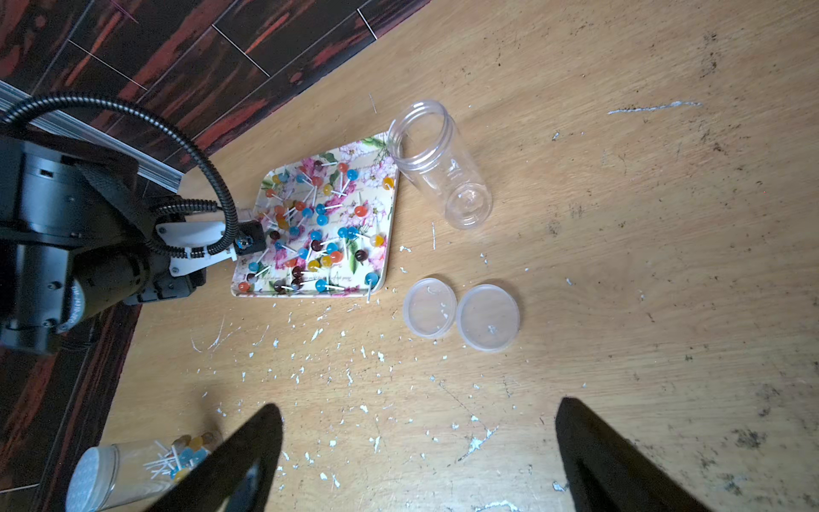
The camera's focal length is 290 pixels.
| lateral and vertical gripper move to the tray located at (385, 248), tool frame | left 3.6 cm, then down 5.2 cm |
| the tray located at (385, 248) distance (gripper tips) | 23.9 cm |
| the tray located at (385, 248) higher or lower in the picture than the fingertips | higher |
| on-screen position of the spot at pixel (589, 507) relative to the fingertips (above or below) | below |
